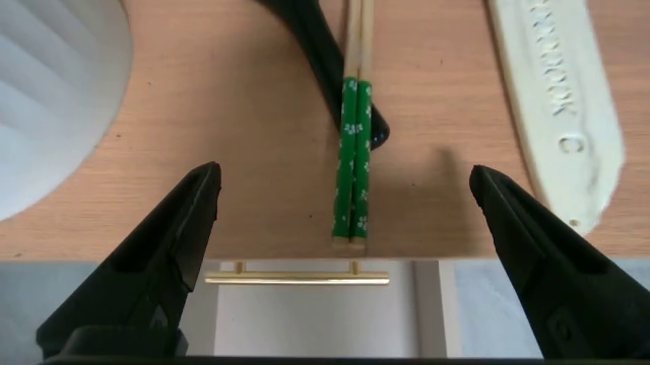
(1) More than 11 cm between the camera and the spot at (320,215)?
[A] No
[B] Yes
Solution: [B]
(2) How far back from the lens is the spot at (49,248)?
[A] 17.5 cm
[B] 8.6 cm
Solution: [A]
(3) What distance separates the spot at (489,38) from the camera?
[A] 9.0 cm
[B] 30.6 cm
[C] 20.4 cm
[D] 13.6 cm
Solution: [C]
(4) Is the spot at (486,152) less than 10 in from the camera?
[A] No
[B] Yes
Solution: [B]
